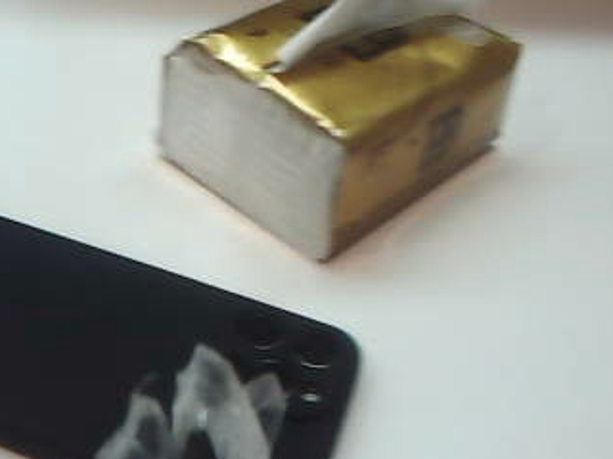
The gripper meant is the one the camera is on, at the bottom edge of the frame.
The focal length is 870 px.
Relative to the end effector, the black phone near (16,333) falls on the left.
The separation between the fingertips and the gold tissue box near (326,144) measures 22.3 cm.
Depth-wise, along the approach, the black phone near (16,333) lies in front of the fingers by 14.4 cm.
